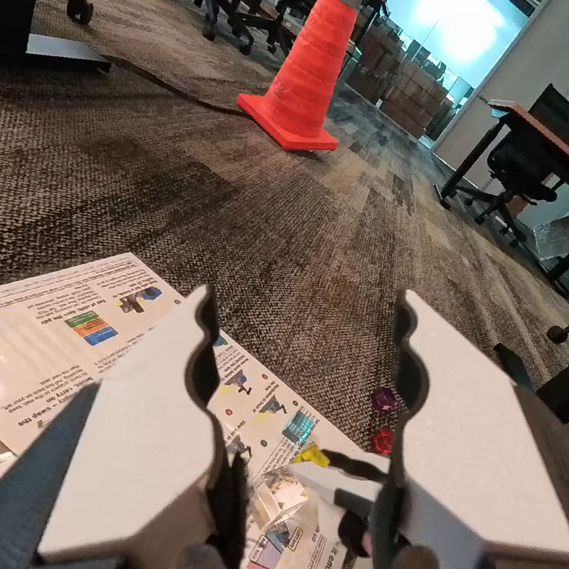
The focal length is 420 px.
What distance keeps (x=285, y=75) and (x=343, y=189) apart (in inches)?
16.29

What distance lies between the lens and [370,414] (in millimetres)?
587

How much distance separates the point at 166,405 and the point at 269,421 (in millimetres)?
415

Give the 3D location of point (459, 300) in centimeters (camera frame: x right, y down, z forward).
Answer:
(56.0, 5.4, 129.0)

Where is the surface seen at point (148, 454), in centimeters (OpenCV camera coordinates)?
(-2.4, 3.1, 7.4)

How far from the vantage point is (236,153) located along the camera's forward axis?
3.869 feet

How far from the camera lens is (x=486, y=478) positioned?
0.066 meters

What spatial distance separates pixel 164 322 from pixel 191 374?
0.082ft

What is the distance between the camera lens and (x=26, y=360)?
387 millimetres

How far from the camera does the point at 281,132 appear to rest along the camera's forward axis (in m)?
1.491

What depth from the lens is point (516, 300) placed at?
1.788 meters

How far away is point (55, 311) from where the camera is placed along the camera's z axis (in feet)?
1.473

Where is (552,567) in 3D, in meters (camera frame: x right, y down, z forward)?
(0.038, 0.040, 0.052)

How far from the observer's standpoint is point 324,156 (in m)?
1.803

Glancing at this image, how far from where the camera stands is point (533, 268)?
9.582 feet
